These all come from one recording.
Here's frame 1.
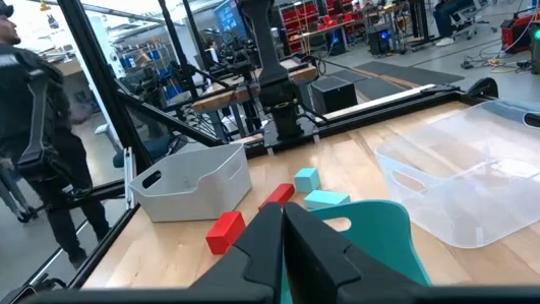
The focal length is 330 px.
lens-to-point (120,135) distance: 72.5 centimeters.
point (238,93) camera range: 190.2 centimeters.
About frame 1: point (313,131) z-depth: 72.3 centimeters.
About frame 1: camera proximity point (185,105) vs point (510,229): Point (510,229).
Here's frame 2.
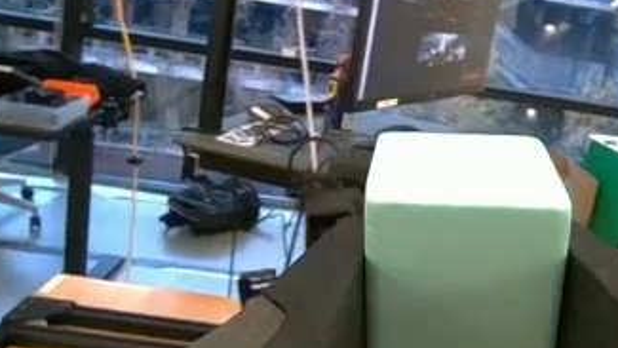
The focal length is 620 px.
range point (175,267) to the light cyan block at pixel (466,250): 282.7 centimeters.
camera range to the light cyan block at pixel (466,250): 8.7 centimeters.
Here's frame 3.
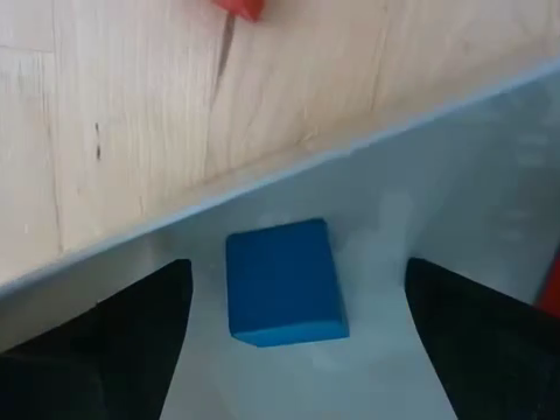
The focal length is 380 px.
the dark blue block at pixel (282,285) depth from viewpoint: 11.4 centimeters.
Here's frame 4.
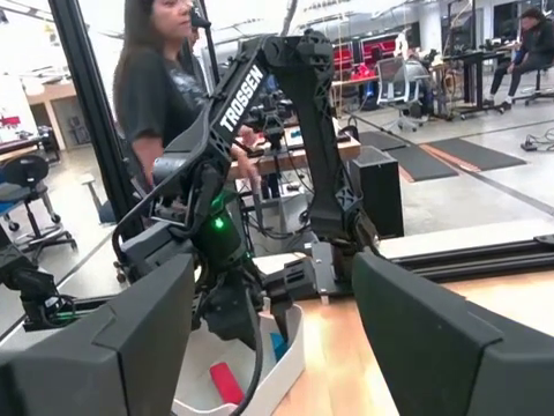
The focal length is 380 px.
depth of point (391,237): 247.8 centimeters.
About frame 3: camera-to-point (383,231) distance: 12.8 centimeters.
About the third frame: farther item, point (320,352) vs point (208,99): Point (320,352).
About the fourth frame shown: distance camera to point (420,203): 309.6 centimeters.
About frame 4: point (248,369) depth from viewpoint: 50.6 centimeters.
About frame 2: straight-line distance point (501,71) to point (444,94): 234.3 centimeters.
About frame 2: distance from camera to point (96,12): 349.0 centimeters.
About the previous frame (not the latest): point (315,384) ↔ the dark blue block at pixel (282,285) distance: 5.5 centimeters.
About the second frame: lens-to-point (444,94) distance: 122.6 centimeters.
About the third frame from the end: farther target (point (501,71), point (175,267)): Point (501,71).
